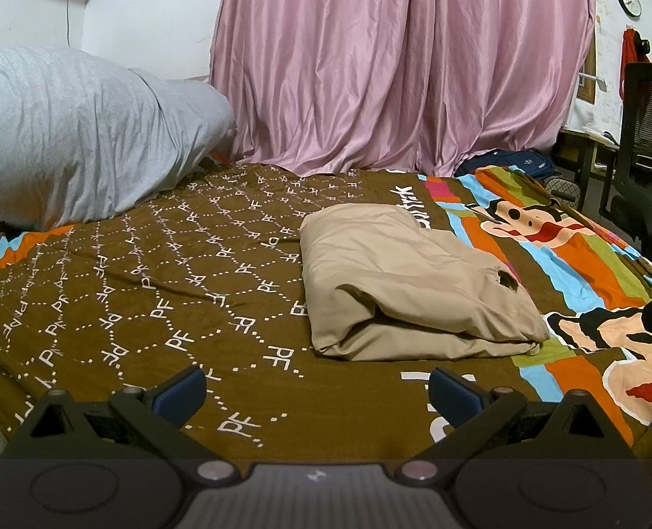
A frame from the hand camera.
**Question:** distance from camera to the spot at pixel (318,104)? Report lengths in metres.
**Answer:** The depth is 1.156 metres.

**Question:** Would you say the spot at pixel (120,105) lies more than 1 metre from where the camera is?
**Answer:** no

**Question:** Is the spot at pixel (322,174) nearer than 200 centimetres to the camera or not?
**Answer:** yes

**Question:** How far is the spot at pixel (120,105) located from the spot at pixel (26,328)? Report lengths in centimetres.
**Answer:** Around 66.2 centimetres.

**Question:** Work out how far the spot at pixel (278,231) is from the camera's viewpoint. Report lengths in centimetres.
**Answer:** Approximately 66.0 centimetres.

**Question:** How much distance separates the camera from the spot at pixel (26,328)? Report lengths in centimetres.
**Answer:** It's roughly 29.1 centimetres from the lens.

